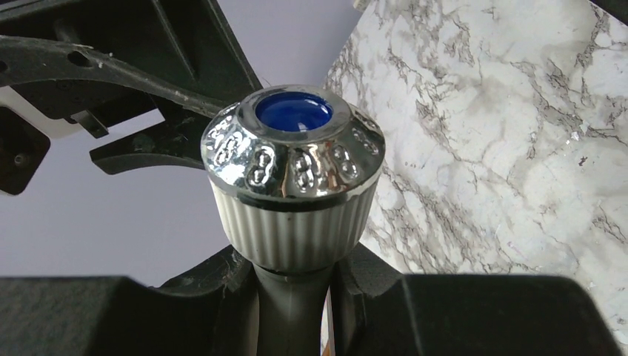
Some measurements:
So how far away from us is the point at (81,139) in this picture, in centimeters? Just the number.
76.7
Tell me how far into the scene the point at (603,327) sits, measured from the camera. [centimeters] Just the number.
3.3
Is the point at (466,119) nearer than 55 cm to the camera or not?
yes
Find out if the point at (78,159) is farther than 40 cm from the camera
yes
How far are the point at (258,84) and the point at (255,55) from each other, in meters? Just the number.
0.683
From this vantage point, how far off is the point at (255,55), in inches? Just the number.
29.9
